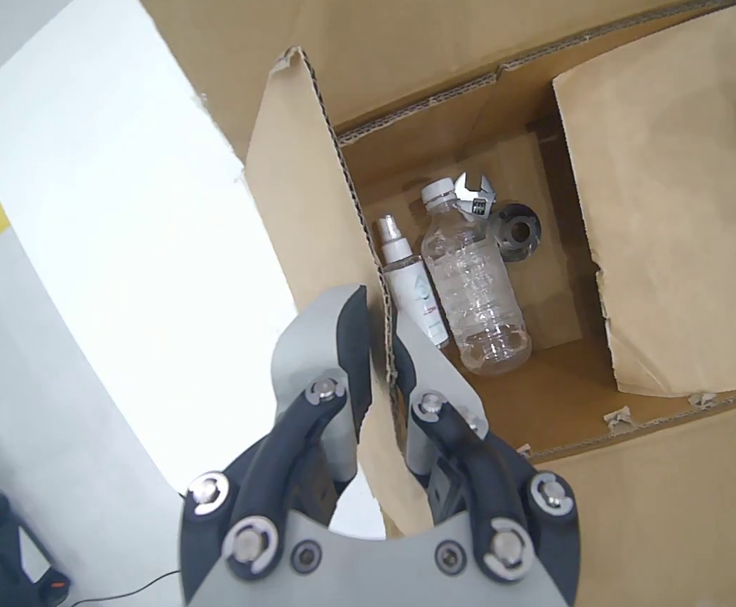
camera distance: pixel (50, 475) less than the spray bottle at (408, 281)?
no
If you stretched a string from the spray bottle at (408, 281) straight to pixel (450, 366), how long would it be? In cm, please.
23.6 centimeters
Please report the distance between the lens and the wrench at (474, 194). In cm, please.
29.7 centimeters
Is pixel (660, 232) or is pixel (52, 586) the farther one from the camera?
pixel (52, 586)
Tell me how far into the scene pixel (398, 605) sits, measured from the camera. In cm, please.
5.1 centimeters
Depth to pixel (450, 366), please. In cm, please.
10.6 centimeters
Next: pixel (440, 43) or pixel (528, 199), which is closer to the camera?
pixel (440, 43)
